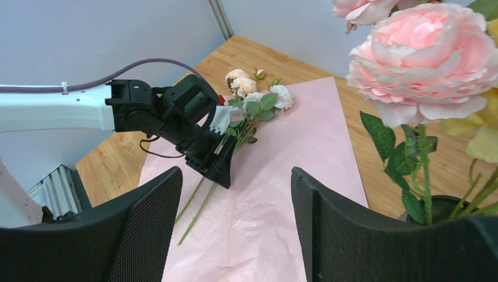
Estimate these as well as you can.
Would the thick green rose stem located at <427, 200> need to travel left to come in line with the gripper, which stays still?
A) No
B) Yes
B
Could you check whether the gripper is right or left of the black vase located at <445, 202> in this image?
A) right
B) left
B
